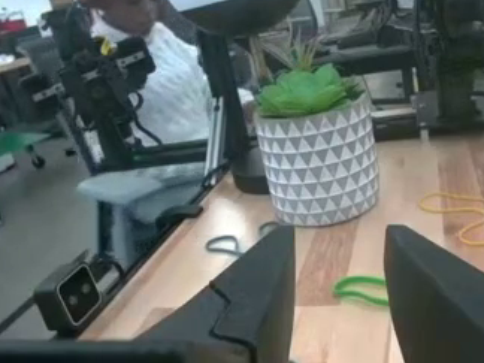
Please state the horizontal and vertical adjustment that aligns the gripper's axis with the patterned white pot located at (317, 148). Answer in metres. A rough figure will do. Right 0.01 m, down 0.11 m.
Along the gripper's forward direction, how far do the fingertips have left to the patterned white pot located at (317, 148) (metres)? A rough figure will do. Around 0.38 m.
